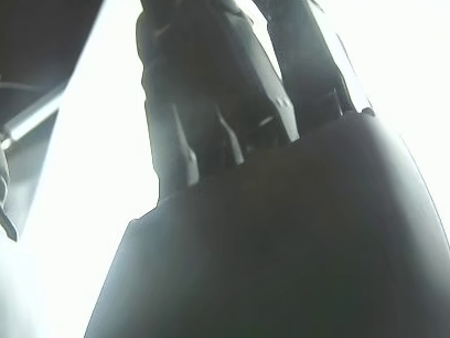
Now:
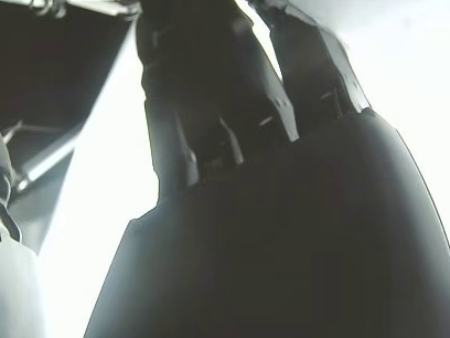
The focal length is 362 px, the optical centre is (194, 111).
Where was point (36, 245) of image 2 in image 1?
[24, 211]
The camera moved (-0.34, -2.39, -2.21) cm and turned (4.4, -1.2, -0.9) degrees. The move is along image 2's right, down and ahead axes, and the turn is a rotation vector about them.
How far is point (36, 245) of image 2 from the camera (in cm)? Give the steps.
Same point in image 1: (24, 211)
Lens distortion: small
Without the rotation = (24, 211) rotated by (-4.4, 1.2, 0.9) degrees = (27, 238)
Disparity in x = 27 - 36 = -9 px, too small to triangulate
Depth by eye ~ 60.0 cm
